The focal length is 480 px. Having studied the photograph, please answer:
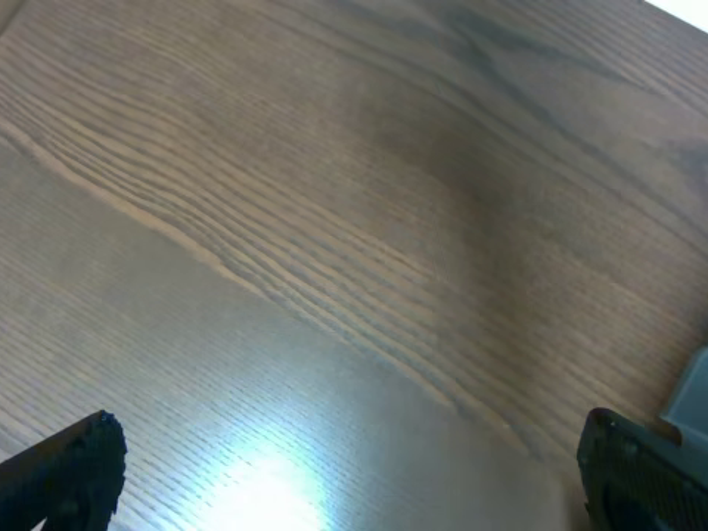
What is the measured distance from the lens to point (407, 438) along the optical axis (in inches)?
13.60

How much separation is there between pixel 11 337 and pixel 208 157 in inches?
7.92

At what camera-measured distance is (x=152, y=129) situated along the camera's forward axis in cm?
36.8

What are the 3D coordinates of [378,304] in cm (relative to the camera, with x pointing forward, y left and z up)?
(35.5, -1.8, -2.9)

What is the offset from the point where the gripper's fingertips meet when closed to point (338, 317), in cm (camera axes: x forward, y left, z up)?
(25.9, 0.8, -0.5)

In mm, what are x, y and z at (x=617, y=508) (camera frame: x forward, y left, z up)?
(85, -47, -43)

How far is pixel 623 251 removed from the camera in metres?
0.362

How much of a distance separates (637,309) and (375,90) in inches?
10.11

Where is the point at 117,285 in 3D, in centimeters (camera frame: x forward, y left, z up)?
(35.5, 17.9, -1.5)

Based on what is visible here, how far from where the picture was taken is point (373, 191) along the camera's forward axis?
1.196ft

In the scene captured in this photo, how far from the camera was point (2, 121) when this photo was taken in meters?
0.367

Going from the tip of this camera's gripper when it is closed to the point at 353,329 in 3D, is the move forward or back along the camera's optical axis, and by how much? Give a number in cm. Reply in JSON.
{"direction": "forward", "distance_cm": 25.8}

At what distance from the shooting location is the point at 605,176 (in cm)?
36.8

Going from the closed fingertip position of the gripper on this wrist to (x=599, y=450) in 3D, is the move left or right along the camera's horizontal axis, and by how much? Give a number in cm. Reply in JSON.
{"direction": "right", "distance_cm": 5.0}

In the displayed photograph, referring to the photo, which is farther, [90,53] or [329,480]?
[90,53]

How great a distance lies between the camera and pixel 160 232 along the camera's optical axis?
35.9cm

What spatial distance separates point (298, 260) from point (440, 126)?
150 mm

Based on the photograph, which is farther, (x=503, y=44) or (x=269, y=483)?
(x=503, y=44)

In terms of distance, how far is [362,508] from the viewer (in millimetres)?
340

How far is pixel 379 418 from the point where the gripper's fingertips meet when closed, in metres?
0.264

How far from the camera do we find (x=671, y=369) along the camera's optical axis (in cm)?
35.3

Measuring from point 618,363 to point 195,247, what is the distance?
0.325 metres

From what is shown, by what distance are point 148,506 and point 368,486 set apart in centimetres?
15.9

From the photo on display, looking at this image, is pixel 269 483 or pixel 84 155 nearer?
pixel 269 483

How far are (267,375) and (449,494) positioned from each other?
15.5 cm
